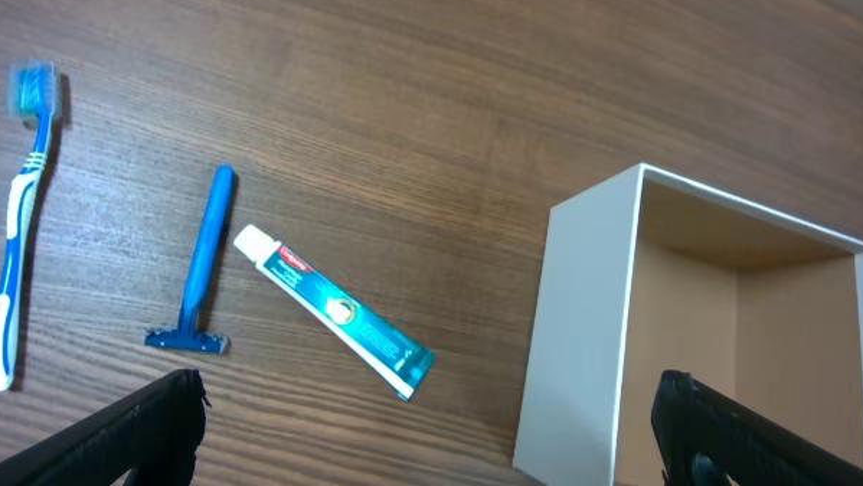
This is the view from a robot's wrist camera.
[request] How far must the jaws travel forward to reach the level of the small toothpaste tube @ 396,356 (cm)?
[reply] 15.8cm
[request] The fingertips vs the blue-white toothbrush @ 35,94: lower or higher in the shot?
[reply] lower
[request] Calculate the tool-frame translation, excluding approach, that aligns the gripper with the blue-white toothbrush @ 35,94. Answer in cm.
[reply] 23.0cm left and 2.3cm up
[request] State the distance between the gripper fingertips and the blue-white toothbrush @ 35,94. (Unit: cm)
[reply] 30.8cm
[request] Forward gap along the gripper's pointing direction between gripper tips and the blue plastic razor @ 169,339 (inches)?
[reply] 5.4in
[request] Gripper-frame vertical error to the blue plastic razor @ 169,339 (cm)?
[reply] 10.0cm down
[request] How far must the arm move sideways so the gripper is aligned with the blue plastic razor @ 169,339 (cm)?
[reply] 14.8cm left
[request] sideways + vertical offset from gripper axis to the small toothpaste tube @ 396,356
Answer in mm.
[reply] 21mm left and 130mm down
